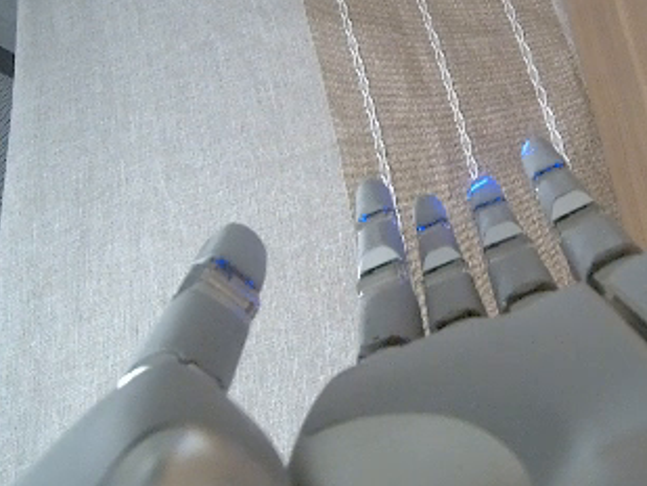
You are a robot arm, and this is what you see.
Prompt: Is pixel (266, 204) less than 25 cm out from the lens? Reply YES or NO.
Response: NO

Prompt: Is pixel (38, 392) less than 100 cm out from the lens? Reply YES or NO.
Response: YES

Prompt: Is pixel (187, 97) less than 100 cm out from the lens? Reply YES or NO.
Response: YES

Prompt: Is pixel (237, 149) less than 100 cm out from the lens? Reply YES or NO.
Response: YES

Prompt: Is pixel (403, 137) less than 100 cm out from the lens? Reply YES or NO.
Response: YES

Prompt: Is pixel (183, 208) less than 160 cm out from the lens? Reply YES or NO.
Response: YES

